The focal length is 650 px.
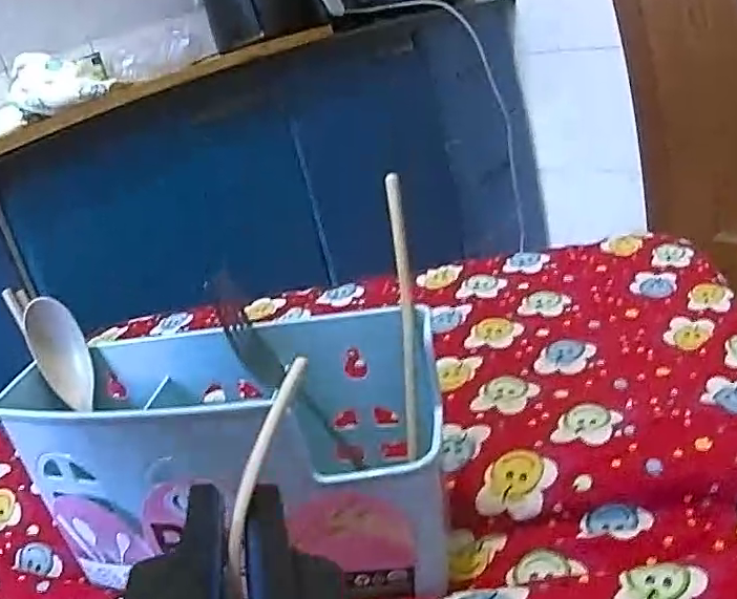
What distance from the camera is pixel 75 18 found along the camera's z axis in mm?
1162

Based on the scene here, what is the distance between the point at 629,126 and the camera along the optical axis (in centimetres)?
138.9

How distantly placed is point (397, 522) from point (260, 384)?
0.264ft

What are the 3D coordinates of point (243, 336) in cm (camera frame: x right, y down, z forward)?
(-5.1, 1.5, 26.0)

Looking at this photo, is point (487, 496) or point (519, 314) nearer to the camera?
point (487, 496)

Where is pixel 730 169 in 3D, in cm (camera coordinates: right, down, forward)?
(81.3, -29.0, 124.4)

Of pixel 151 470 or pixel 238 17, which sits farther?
pixel 238 17

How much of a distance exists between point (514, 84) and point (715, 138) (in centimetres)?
50.0

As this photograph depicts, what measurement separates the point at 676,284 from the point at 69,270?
671mm

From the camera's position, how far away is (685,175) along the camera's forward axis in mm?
1323

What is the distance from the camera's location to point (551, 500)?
0.953 ft

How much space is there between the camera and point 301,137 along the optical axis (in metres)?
1.01

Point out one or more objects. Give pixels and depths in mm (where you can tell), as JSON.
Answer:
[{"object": "spoon", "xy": [58, 347], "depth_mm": 285}, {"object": "white fork", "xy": [251, 470]}, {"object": "red cartoon tablecloth", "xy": [646, 452], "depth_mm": 292}, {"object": "dark fork", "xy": [241, 337], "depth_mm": 259}, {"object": "chopstick", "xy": [408, 349], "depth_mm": 262}]

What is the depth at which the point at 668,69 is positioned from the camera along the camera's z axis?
1236mm

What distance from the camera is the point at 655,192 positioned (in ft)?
4.57

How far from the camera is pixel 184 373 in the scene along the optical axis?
0.952 ft

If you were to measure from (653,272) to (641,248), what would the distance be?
0.04m

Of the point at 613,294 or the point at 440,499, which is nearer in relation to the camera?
the point at 440,499
